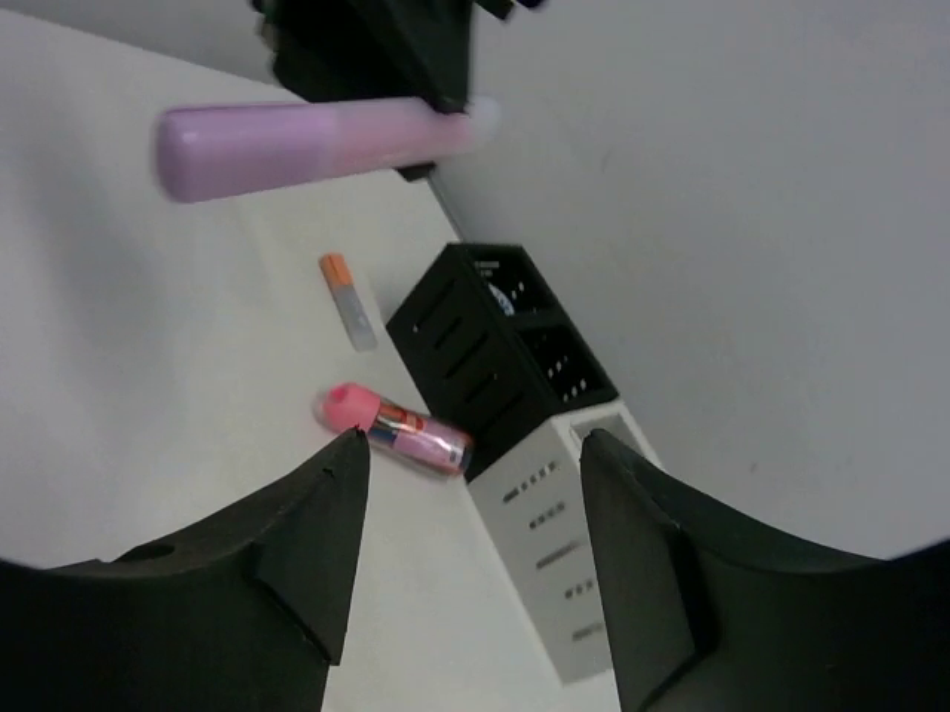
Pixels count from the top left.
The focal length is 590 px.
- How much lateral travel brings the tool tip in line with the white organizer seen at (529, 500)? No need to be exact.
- right: 4 cm
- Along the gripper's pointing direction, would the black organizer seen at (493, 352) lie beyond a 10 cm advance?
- yes
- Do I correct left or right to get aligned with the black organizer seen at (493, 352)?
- right
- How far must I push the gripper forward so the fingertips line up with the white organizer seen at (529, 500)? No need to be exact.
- 16 cm
